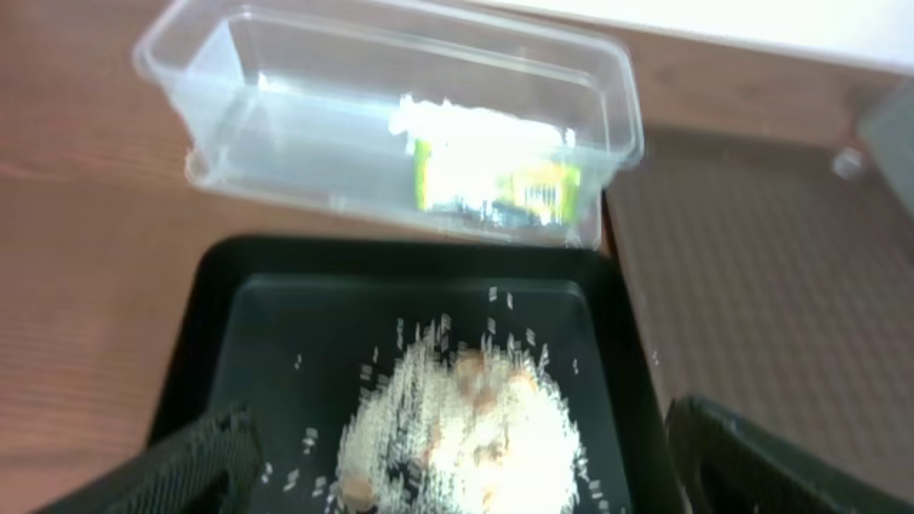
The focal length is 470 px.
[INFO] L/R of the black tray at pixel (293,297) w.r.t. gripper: Left.
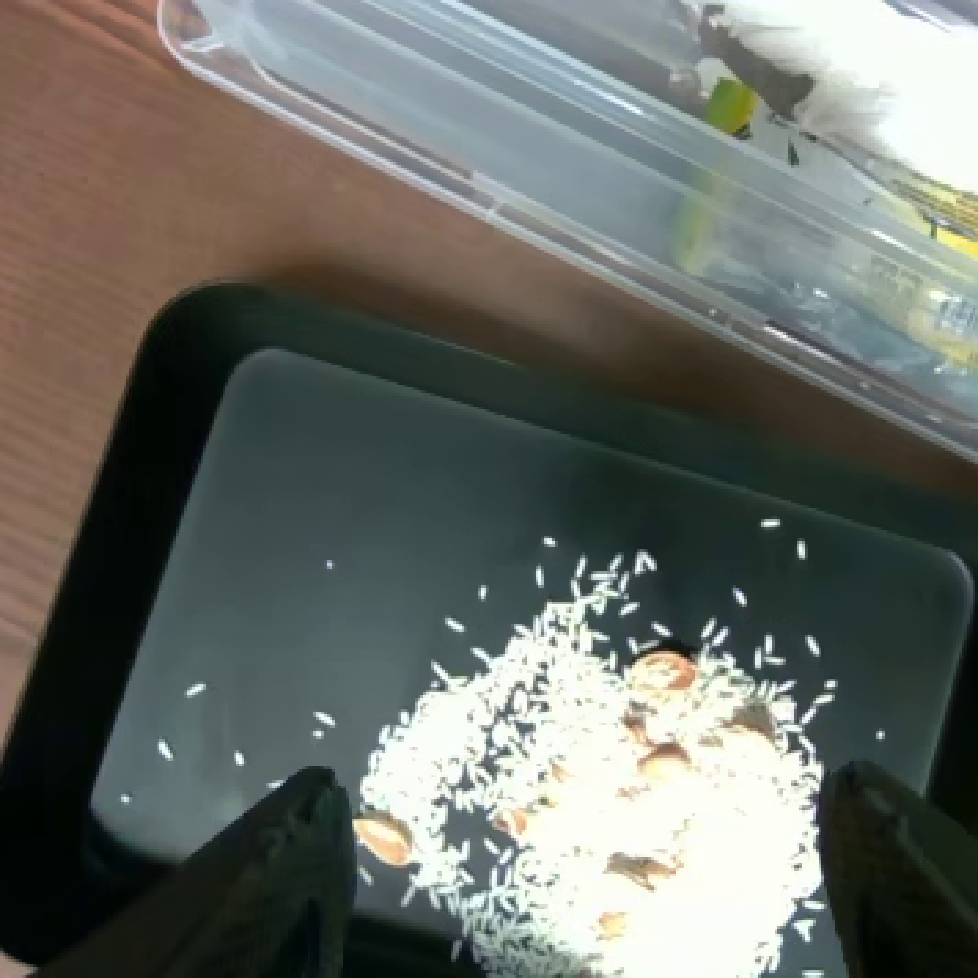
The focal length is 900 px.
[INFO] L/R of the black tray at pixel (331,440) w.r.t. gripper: Left.
